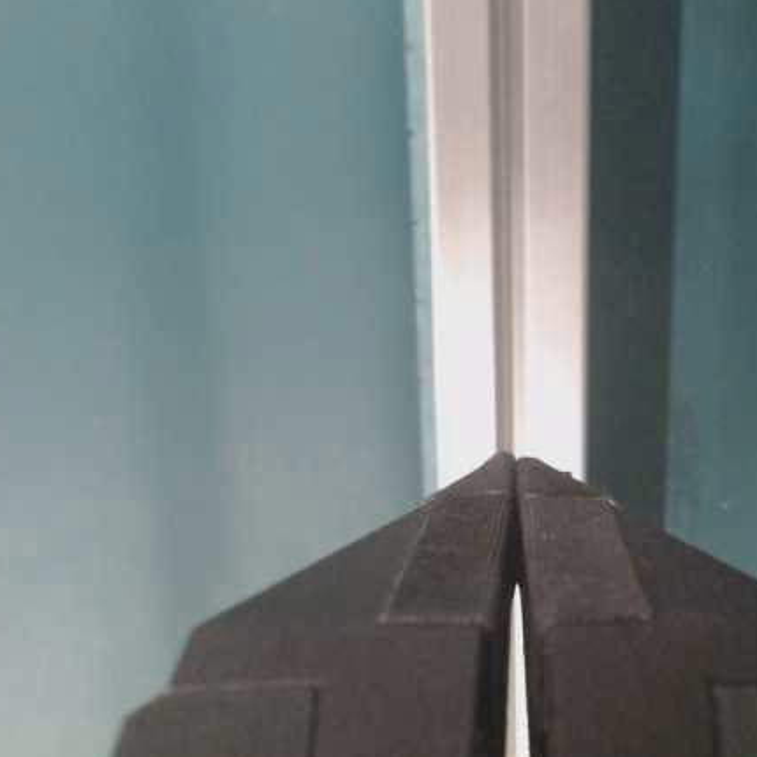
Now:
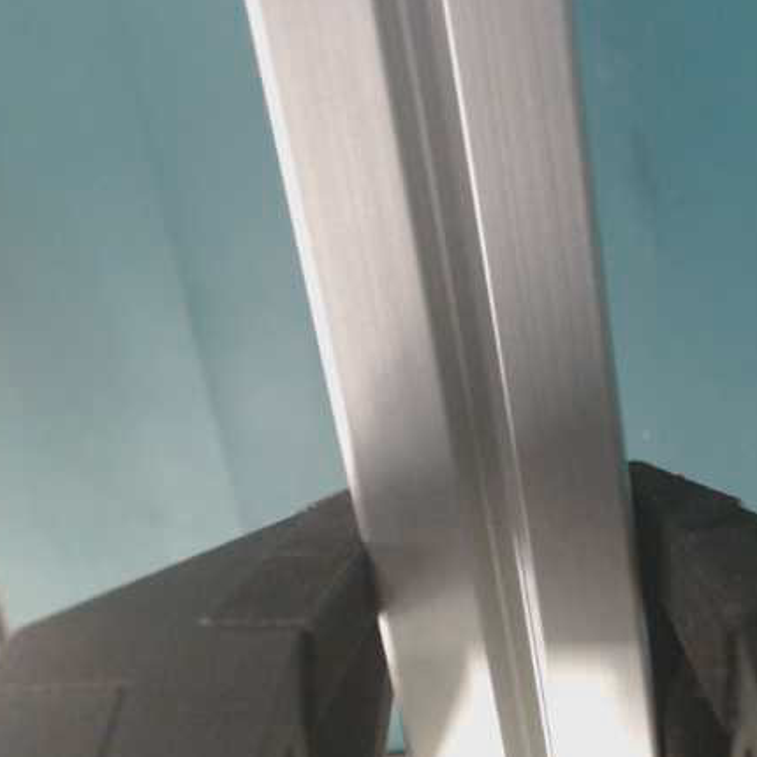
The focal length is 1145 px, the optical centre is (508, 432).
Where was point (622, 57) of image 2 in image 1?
[688, 275]
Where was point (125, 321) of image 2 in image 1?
out of view
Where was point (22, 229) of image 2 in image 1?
out of view
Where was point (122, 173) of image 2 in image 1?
out of view
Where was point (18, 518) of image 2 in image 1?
out of view
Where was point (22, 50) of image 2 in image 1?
out of view
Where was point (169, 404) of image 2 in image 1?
out of view
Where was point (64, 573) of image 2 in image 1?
out of view
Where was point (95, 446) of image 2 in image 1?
out of view
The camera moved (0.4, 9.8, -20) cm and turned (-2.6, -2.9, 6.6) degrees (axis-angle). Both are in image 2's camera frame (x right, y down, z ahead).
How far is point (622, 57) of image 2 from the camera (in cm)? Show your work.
Match in image 1: (688, 275)
Lens distortion: small
With the camera's turn undone = (688, 275) rotated by (2.6, 2.9, -6.6) degrees = (727, 197)
Disparity in y = 197 - 57 = 140 px
Pixels from centre = 197 - 432 = -235 px
Depth = (focal length * move down - pixels from centre * move ahead) / disparity = (1145 * 9.8 - (-235) * (-20)) / 140 = (11221 - 4700) / 140 = 6521 / 140 = 46.6 cm
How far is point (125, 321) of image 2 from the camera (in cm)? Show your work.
Match in image 1: out of view, so can't triangulate
Depth ≈ 50.7 cm
